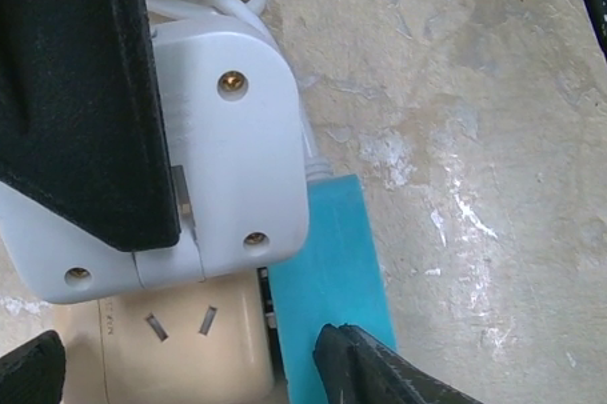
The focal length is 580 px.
**Is the x-value of the white plug near <164, 346> larger than that of the teal power strip near <326, 284> in the image?**
no

**From the camera's viewpoint, should the teal power strip near <326, 284> be moved right or left to close the sideways gap to the white plug near <164, 346>?**
left

